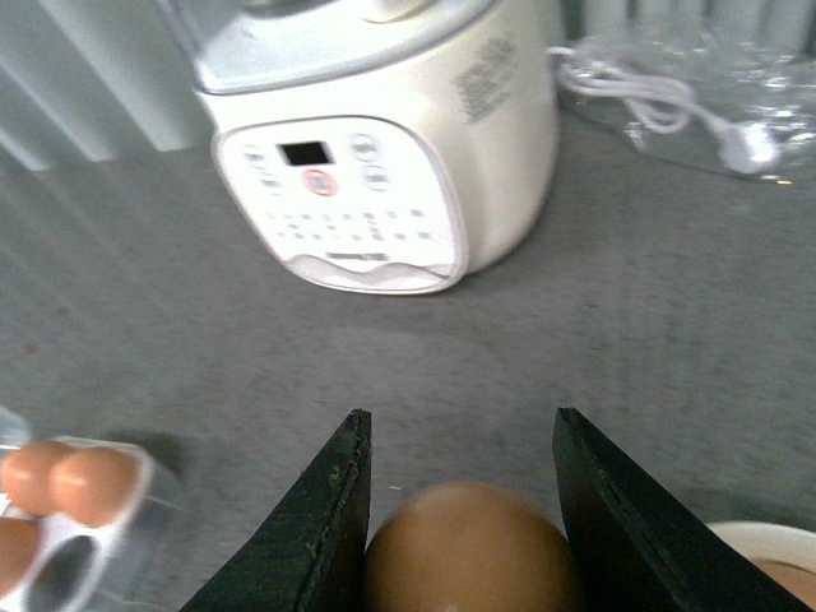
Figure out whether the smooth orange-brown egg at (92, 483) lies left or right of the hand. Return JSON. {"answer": "left"}
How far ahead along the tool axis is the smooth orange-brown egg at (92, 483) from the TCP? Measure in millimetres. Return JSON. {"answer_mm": 114}
